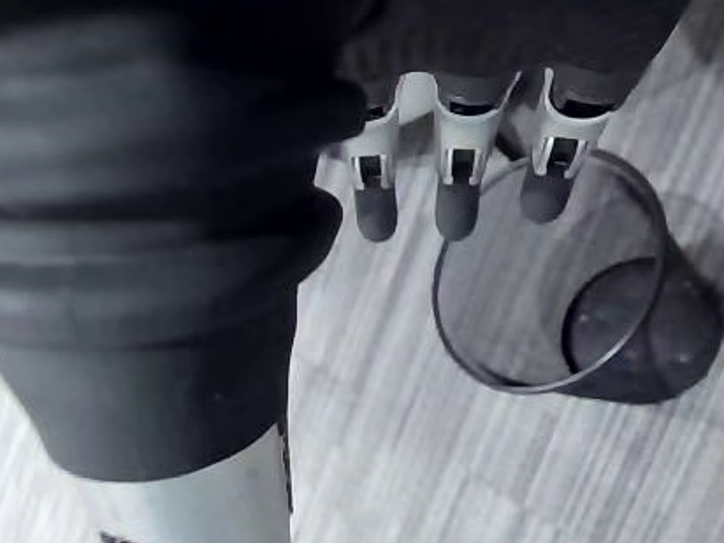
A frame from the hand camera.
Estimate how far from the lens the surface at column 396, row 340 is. About 89.0 cm
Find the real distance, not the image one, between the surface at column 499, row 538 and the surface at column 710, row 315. About 37.3 cm
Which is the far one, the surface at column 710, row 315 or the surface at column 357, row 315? The surface at column 357, row 315
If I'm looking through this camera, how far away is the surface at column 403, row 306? About 90.4 cm
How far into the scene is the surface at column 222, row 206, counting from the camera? About 4.6 cm
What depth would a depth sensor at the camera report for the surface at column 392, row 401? About 85.3 cm
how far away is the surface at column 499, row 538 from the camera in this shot About 64.5 cm
